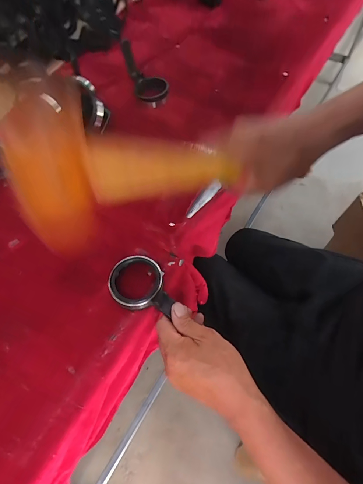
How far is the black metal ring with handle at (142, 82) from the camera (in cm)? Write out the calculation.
Edges: (120, 42), (168, 93)
Actual size ≈ 15.1 cm
Apparent size = √((168 − 120)² + (93 − 42)²) = 70 px
Focal length ≈ 280 px
Depth = focal length × actual size ÷ apparent size = 280 × 15.1 ÷ 70 = 60.4 cm
